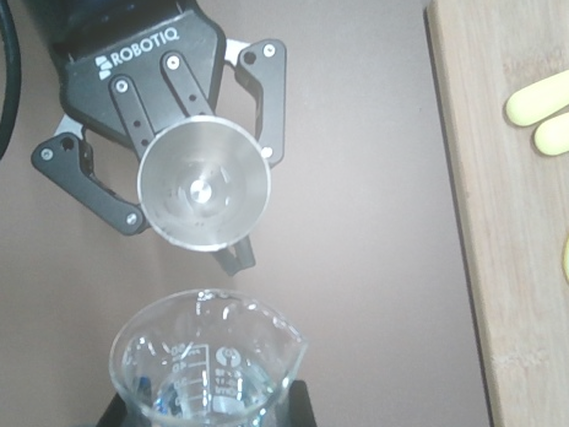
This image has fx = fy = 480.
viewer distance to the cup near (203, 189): 172 millimetres
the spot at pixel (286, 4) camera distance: 320 millimetres
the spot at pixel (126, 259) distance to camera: 320 millimetres
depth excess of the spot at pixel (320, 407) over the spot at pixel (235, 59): 127 millimetres
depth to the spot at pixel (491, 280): 309 millimetres
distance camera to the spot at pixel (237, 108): 320 millimetres
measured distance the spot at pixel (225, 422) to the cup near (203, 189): 81 millimetres
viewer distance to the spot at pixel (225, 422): 127 millimetres
